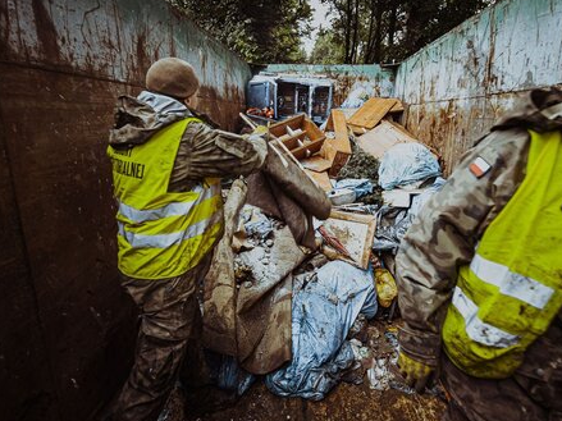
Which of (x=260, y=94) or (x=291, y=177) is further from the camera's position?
(x=260, y=94)

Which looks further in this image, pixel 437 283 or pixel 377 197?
pixel 377 197

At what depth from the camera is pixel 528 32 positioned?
8.27ft

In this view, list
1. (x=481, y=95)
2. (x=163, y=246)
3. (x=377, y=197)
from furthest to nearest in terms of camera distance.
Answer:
(x=377, y=197) > (x=481, y=95) > (x=163, y=246)

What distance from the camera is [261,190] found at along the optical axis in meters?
2.20

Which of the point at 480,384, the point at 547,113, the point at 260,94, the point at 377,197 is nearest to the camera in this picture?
the point at 547,113

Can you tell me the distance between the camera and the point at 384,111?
651 centimetres

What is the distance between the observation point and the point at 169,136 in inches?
61.6

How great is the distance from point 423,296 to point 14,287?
162cm

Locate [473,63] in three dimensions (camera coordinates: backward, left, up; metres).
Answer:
(-3.54, -2.40, 1.83)

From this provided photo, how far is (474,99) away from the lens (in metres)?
3.46

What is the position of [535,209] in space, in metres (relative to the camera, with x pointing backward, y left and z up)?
(-0.86, -0.76, 0.01)

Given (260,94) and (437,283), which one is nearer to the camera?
(437,283)

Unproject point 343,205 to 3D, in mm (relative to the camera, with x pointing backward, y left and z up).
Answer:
(-3911, -828, 80)

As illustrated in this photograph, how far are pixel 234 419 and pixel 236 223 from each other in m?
1.32

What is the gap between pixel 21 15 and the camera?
1.34 m

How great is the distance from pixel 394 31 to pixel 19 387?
50.6 ft

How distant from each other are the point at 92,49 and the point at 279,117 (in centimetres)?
654

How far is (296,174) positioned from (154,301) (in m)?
1.14

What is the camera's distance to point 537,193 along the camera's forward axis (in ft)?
2.82

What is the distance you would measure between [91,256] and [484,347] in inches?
76.9

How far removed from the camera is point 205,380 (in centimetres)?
221

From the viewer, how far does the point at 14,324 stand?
1.38 meters
